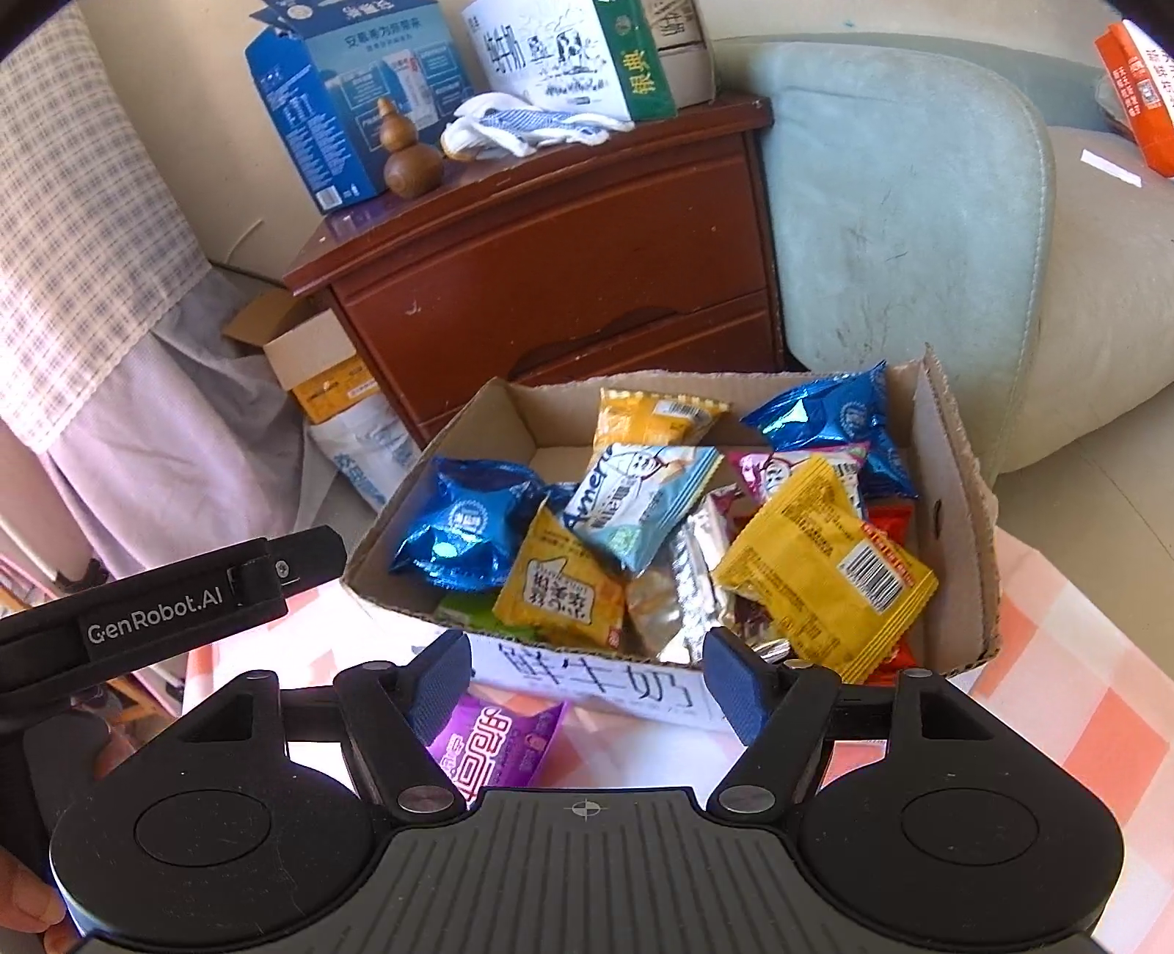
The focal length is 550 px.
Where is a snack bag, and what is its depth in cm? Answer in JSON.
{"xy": [629, 415], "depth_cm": 31.8}
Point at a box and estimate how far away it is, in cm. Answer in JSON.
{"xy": [544, 428], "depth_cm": 39.3}
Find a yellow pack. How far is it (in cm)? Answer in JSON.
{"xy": [837, 588], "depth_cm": 19.3}
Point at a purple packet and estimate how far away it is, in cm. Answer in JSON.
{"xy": [486, 743], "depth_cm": 22.5}
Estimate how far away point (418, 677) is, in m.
0.10
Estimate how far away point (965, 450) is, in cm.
19.1
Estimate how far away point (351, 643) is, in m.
0.33
